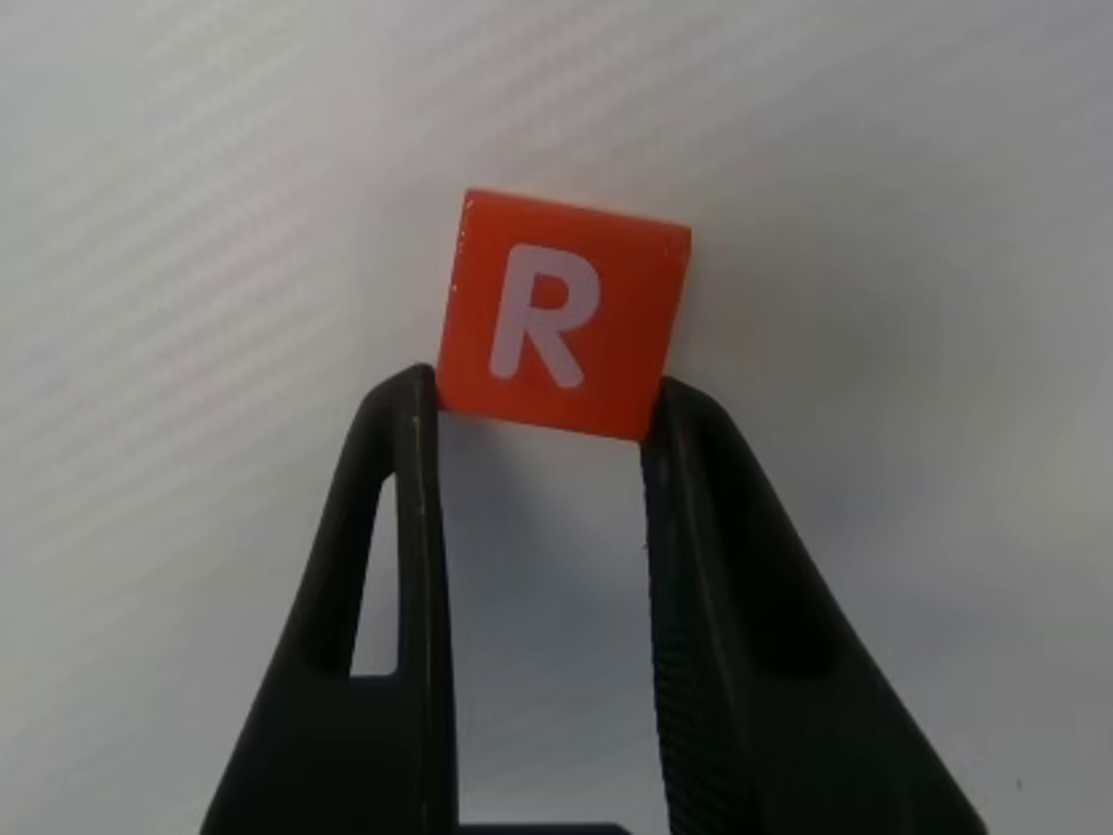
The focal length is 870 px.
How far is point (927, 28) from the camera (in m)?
0.114
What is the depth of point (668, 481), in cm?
10.2
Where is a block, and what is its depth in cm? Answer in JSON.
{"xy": [569, 270], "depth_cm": 11.0}
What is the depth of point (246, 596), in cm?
14.1
